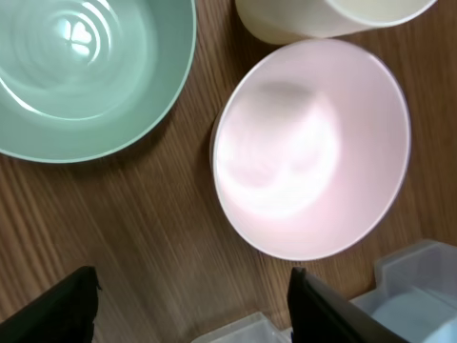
Tell me how much farther the gripper must advance to line up with the mint green bowl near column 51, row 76.
Answer: Projected onto the approach axis, the distance from the fingertips to the mint green bowl comes to 10.5 centimeters.
Which side of the fingers is the mint green bowl on, and how far over?
Answer: The TCP must translate sideways to align with the mint green bowl, by 7.8 centimeters left.
vertical offset, wrist-cam image, gripper line to the mint green bowl
Answer: Looking through the wrist camera, the vertical separation between the gripper's forward line and the mint green bowl is 4.5 centimeters up.
